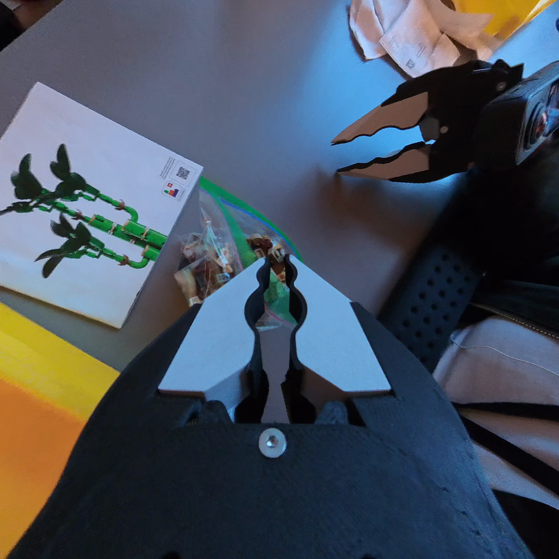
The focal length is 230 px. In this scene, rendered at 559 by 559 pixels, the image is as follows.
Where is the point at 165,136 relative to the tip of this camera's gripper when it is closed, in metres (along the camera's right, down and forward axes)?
(-0.128, -0.146, 0.111)

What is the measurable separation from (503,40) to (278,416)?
661 mm

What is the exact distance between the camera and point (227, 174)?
27.7cm

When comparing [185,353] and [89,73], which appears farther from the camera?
[89,73]

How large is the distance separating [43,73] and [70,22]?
6.6 centimetres

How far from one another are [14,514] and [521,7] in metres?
0.812

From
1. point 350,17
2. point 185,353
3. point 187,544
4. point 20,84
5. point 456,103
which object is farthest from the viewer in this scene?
point 350,17

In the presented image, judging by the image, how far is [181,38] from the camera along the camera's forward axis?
274 mm

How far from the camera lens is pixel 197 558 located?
1.46 inches

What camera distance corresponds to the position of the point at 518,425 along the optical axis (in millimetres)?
212

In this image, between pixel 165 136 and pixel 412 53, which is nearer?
pixel 165 136

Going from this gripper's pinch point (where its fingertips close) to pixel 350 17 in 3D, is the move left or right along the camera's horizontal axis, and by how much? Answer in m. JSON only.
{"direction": "right", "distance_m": 0.098}

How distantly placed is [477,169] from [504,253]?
118 mm

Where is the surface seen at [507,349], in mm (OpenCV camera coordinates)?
(246, 75, 253)

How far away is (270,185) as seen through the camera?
0.945 ft

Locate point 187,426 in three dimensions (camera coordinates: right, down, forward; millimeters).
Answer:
(-21, 33, 53)

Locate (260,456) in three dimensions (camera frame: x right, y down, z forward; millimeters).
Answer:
(-4, 37, 49)

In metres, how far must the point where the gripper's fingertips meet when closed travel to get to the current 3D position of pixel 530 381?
0.273

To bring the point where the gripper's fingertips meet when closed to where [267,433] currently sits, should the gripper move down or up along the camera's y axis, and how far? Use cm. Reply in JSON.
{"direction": "down", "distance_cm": 4.9}

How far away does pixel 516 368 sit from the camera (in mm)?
236

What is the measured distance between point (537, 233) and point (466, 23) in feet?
1.046

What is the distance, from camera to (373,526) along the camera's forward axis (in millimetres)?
40

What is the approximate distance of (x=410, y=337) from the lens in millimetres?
295

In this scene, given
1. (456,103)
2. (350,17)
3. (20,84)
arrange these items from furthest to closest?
(350,17) > (20,84) > (456,103)

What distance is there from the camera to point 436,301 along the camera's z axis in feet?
1.006

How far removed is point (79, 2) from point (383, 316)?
493 mm
